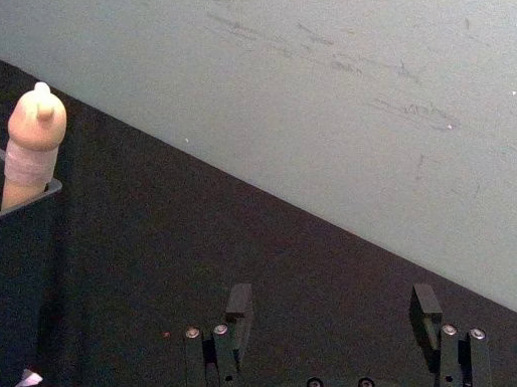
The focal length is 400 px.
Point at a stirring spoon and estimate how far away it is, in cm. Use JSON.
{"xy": [33, 137], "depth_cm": 13.8}
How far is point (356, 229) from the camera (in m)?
0.450
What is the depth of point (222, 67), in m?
0.426
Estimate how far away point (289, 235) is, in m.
0.397
